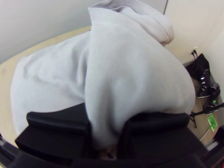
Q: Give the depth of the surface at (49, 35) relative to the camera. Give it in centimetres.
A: 31
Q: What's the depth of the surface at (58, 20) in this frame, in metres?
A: 0.28
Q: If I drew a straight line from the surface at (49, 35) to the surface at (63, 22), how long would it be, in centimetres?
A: 8
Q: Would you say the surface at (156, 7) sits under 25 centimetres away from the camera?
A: No.
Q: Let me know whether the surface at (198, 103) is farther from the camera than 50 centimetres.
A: Yes.
